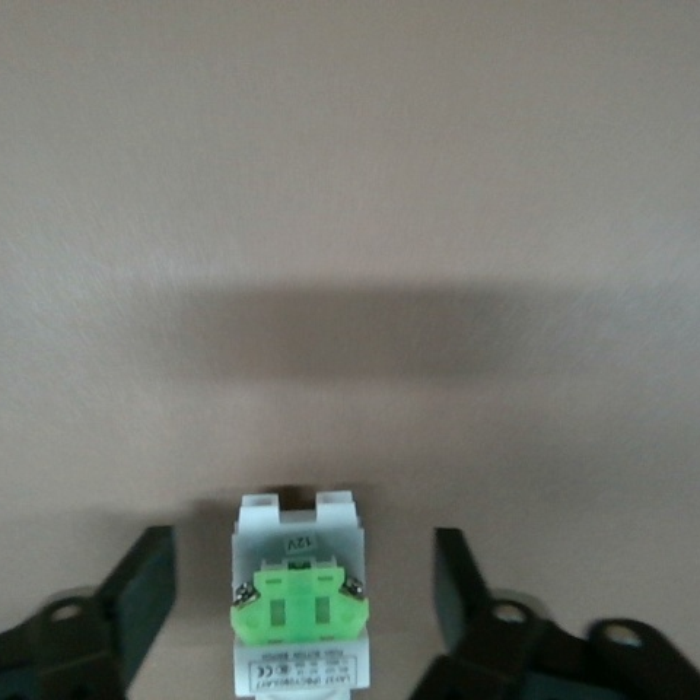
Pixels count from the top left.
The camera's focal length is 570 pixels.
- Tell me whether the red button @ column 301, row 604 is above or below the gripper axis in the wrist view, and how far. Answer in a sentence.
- To line the gripper up with the red button @ column 301, row 604 in its own frame, it must move 0.004 m down.
